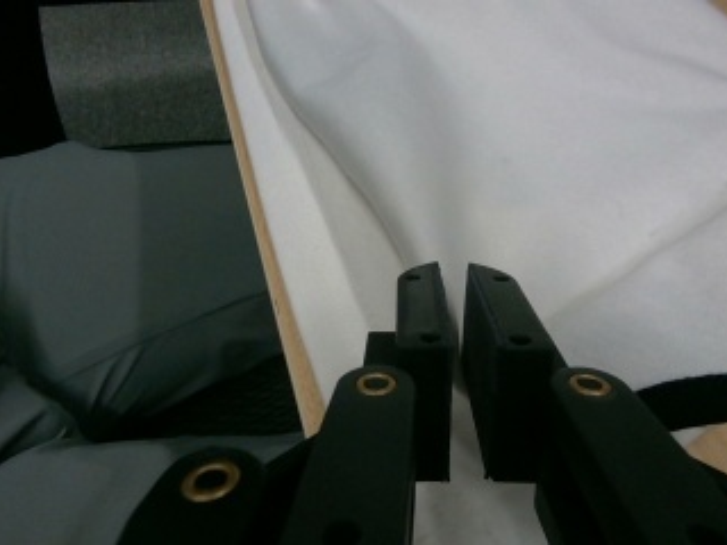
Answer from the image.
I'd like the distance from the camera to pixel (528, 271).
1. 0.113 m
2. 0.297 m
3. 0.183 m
1
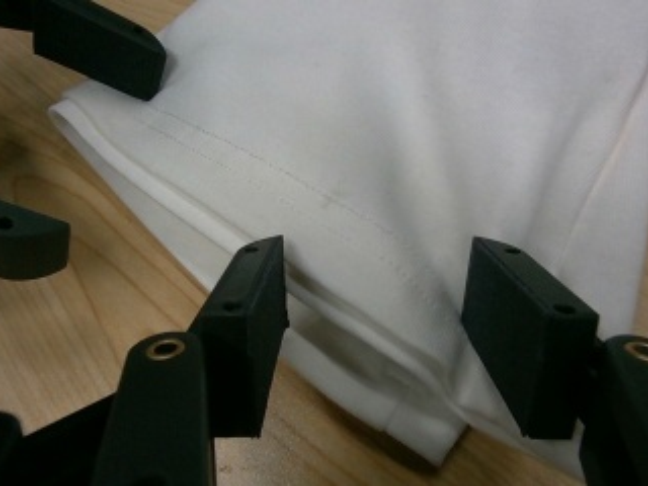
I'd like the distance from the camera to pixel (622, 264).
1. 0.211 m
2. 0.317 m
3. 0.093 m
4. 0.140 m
3
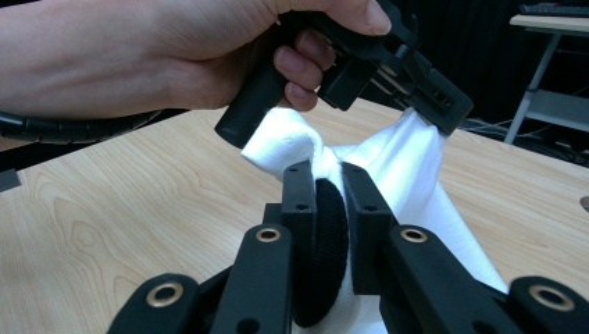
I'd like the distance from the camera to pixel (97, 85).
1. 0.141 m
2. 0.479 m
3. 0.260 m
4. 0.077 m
1
